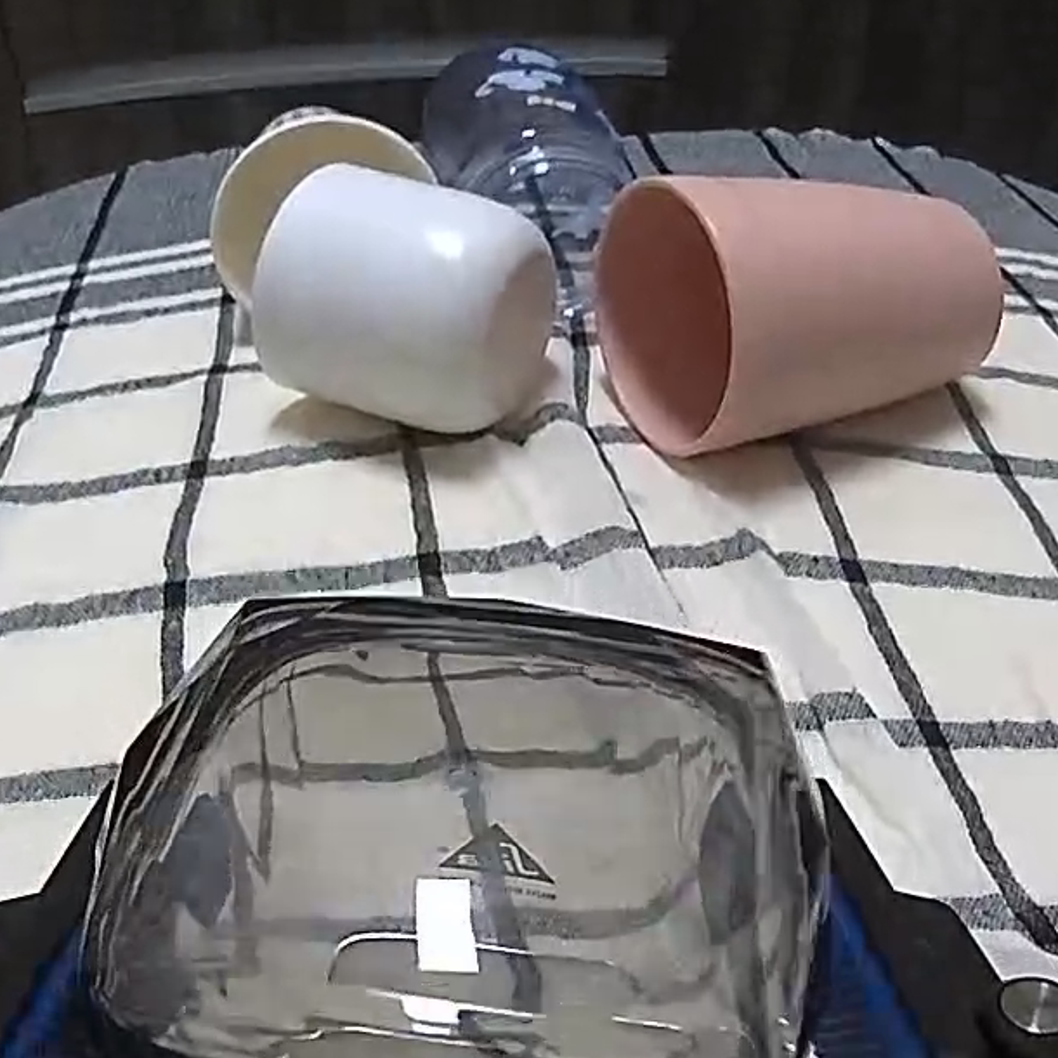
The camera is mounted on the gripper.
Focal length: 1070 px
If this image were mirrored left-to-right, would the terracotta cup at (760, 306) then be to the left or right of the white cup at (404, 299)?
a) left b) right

a

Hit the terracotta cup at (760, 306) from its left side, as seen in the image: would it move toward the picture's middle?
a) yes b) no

b

